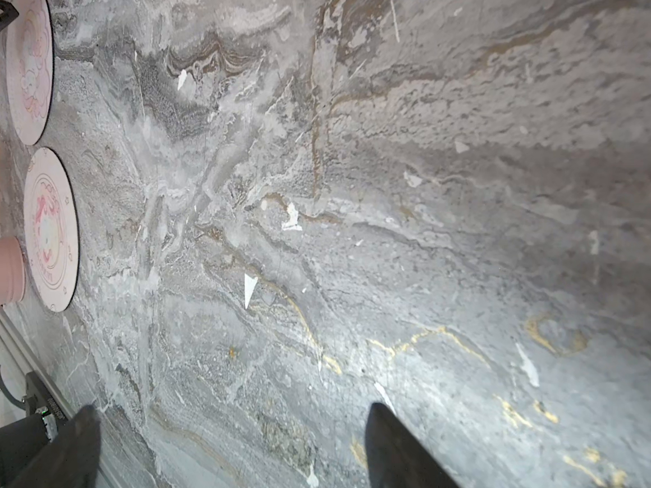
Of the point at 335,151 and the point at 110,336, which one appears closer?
the point at 335,151

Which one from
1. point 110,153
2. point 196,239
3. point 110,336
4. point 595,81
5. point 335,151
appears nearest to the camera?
point 595,81

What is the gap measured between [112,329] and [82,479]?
0.284 metres

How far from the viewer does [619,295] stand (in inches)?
5.22

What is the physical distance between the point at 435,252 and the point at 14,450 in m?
0.467

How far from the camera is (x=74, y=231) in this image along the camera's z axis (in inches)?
13.58

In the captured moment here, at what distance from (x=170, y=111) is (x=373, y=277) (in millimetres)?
171

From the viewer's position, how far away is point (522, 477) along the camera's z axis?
6.07 inches

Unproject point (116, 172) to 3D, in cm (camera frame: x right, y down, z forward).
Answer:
(-17.8, -5.7, 28.8)

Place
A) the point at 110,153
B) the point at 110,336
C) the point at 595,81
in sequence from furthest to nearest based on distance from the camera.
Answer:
the point at 110,336
the point at 110,153
the point at 595,81

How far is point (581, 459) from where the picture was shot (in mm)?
144

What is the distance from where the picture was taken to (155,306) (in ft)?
0.899

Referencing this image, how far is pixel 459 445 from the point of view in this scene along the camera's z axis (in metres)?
0.164

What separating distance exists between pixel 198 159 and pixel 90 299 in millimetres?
220

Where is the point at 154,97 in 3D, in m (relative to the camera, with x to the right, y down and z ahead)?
(-0.123, -0.099, 0.245)

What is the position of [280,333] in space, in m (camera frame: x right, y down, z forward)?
(-0.026, 0.045, 0.207)

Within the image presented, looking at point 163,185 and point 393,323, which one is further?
point 163,185

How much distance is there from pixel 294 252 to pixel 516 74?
0.112m

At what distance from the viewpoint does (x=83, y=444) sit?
7.7 centimetres

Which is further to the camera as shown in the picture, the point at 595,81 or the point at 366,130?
the point at 366,130

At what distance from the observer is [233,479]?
24.5 centimetres

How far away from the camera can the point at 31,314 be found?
0.462m

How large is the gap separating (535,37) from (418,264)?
0.262 feet
